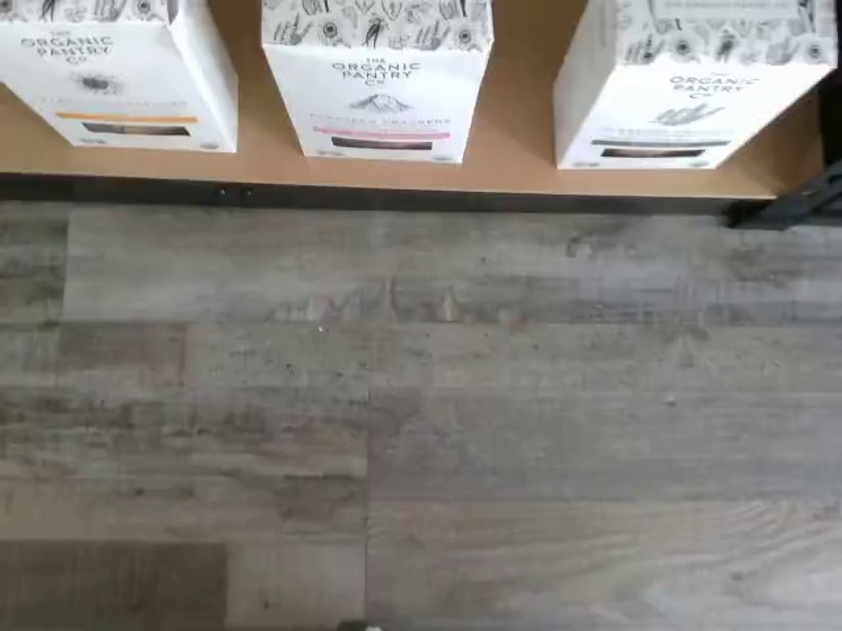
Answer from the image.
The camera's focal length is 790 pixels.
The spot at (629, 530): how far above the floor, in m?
0.000
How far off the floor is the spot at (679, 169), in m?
0.076
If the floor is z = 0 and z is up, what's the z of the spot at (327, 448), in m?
0.000
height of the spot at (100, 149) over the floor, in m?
0.074
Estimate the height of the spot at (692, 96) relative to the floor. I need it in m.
0.212
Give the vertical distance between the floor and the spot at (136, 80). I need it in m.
0.186
